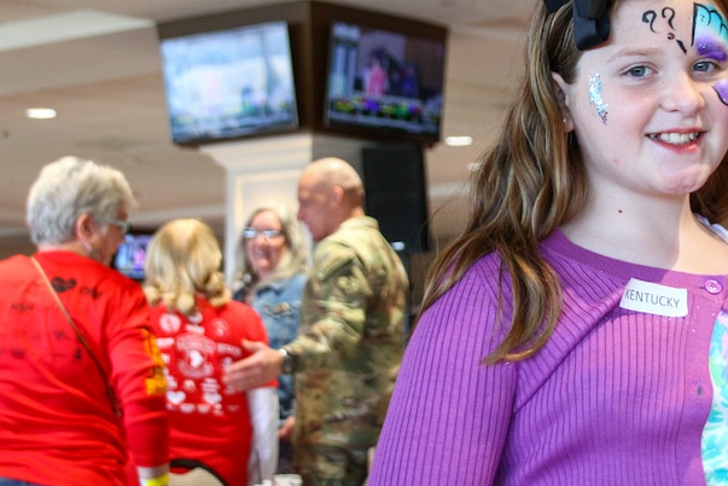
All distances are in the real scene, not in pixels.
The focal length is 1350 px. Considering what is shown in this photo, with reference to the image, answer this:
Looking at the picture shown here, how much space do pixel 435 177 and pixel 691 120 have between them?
1455cm

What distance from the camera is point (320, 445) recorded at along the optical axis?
466 cm

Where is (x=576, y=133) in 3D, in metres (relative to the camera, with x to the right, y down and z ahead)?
(0.22, -0.12, 1.42)

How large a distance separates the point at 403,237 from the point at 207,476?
354 cm

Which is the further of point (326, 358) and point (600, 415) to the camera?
point (326, 358)

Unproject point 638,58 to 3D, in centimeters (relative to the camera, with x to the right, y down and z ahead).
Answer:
(27, -18, 134)

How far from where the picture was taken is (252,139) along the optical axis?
26.5 feet

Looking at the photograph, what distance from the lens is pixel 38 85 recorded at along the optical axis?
970 centimetres

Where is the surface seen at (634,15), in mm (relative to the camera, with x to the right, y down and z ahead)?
(273, -230, 1356)

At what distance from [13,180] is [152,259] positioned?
11.6m

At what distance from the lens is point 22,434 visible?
349cm

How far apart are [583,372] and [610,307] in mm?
78

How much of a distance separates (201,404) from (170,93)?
365 cm

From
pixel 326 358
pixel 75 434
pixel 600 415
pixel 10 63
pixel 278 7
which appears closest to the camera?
pixel 600 415

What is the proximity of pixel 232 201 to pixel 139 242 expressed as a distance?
12.9m

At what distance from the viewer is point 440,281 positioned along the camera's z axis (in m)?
1.36

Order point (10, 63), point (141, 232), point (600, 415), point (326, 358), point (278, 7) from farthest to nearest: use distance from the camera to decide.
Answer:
1. point (141, 232)
2. point (10, 63)
3. point (278, 7)
4. point (326, 358)
5. point (600, 415)

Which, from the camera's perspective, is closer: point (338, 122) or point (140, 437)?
point (140, 437)

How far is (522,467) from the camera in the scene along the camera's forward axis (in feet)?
4.18

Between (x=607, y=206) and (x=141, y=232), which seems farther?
(x=141, y=232)

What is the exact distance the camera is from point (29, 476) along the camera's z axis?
3.45 metres

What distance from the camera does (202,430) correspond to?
489 cm

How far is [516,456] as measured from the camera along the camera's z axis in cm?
128
